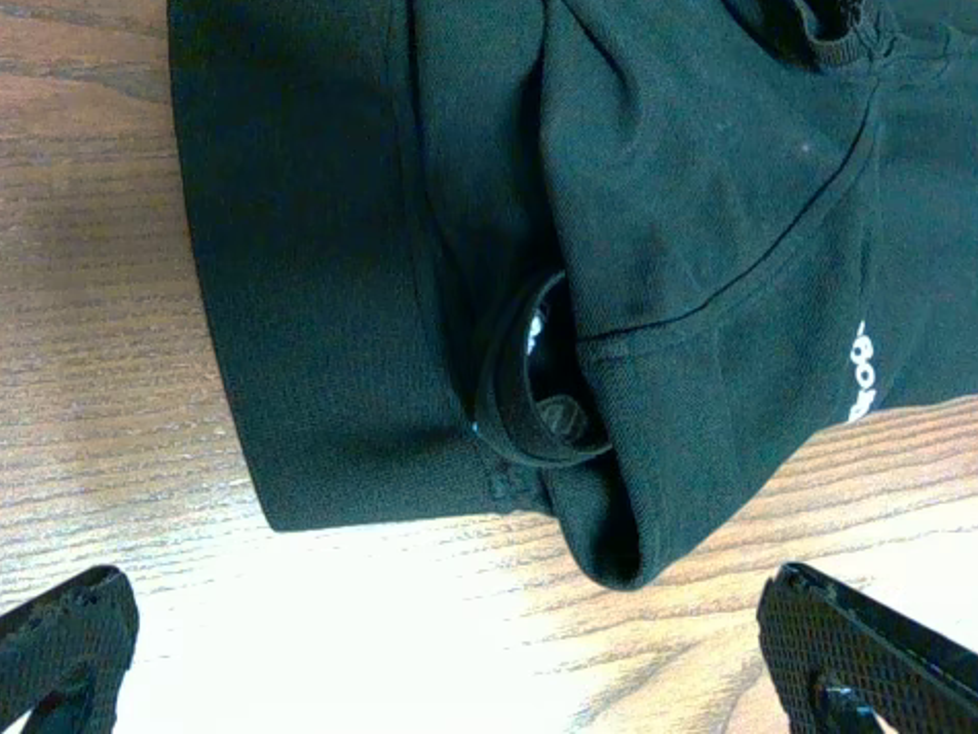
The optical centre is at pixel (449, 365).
**Question:** Could you work out the 3D offset from the gripper's fingertips to the white logo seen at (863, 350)? Three numbers please, in centimetres, along the camera axes: x right, y down, z forward.
**Answer:** (14.1, -3.9, 13.0)

